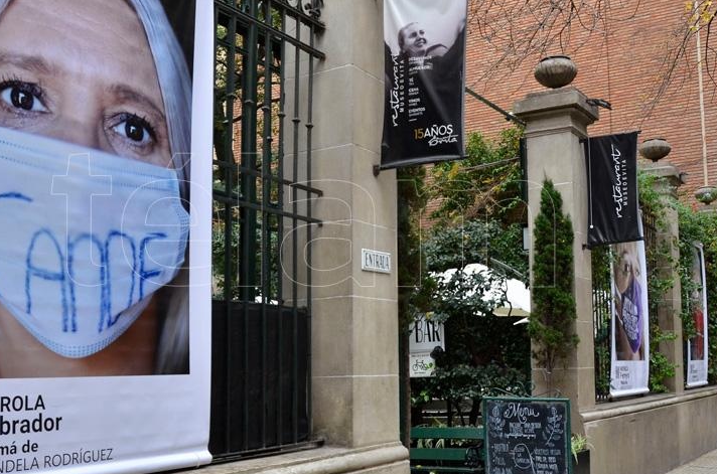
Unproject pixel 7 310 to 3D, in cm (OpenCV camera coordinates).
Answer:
(-150, 32, 356)

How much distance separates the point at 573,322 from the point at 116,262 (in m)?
7.23

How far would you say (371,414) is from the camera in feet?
19.1

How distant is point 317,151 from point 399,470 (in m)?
2.30

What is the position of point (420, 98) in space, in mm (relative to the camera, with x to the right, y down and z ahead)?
(429, -968, 5940)

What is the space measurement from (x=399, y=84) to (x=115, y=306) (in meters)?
2.85

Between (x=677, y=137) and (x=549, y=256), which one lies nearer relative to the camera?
(x=549, y=256)

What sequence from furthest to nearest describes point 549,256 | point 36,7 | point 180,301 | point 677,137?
point 677,137
point 549,256
point 180,301
point 36,7

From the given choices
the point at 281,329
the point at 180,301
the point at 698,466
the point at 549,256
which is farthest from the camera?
the point at 698,466

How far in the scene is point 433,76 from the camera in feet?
19.4

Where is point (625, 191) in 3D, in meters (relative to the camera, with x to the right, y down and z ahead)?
(3.35, -0.57, 10.93)

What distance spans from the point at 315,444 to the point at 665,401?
9.33 m

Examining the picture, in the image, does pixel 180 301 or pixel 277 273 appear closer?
pixel 180 301

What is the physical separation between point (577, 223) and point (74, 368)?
25.8ft

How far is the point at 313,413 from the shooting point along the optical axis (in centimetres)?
569

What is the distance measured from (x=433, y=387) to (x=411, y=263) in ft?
14.5

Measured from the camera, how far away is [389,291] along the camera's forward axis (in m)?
6.18

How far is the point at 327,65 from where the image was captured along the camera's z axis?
19.6ft

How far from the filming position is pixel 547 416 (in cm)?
925

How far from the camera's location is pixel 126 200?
4.21 meters

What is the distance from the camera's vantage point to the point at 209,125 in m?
4.81

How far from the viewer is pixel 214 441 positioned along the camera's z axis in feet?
15.7

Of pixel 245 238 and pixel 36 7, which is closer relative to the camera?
pixel 36 7
